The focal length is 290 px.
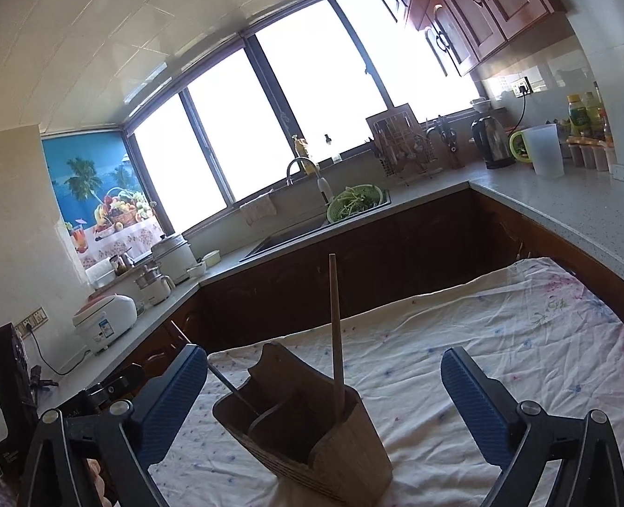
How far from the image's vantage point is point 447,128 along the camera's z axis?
1.27 metres

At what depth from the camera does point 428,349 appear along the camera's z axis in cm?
38.7

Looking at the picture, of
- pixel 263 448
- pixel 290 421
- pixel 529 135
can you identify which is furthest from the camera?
pixel 529 135

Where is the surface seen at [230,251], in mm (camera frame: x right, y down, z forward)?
(-582, -14, 1990)

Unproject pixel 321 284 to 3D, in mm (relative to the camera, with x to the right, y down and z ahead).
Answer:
(46, 143, 1325)

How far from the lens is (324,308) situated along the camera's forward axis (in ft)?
4.48

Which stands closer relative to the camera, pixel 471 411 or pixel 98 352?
pixel 471 411

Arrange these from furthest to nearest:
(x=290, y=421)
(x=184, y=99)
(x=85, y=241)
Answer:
1. (x=184, y=99)
2. (x=85, y=241)
3. (x=290, y=421)

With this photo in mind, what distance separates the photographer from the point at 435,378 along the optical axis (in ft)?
1.07

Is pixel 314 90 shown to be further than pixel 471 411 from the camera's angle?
Yes

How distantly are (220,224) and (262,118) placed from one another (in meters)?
0.81

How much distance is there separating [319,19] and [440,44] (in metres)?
0.90

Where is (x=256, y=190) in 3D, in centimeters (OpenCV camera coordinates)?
(-40.3, -46.4, 203.4)

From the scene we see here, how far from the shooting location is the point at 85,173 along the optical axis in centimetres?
156.4

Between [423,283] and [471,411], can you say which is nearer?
[471,411]

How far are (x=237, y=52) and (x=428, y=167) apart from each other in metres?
1.60

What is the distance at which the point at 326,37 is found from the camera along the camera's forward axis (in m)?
1.55

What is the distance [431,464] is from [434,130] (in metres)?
1.50

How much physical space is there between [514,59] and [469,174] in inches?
25.51

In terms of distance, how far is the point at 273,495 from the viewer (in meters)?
0.25

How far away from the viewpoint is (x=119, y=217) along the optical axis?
1.82m

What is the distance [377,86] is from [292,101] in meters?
0.58

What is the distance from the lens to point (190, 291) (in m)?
1.40
